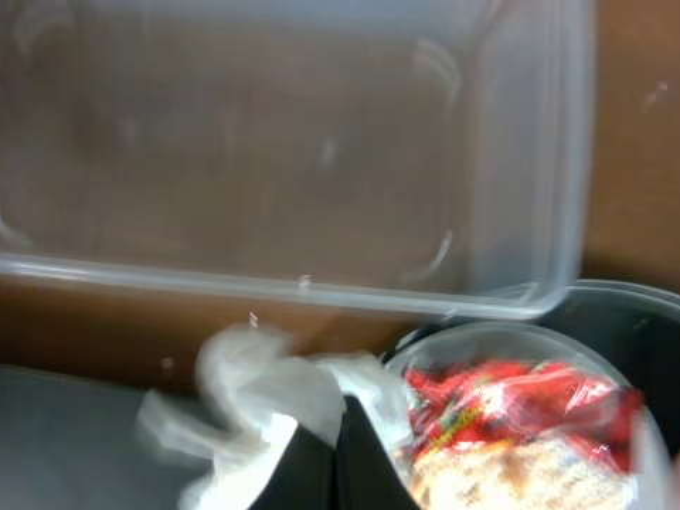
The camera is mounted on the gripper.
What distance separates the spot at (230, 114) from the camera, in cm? 28.1 cm
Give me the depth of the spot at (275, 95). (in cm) 28.4 cm
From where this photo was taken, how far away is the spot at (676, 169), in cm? 29.3 cm
